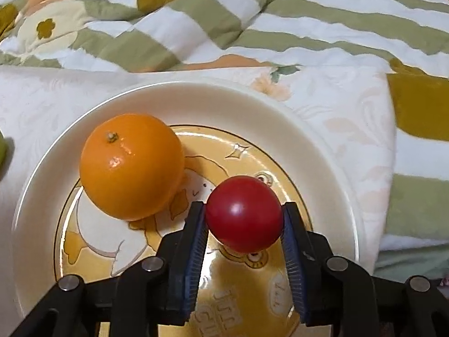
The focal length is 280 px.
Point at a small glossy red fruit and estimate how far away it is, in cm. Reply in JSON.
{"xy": [242, 209], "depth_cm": 10.2}
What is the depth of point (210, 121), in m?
0.175
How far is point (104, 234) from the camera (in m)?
0.151
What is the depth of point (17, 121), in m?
0.215
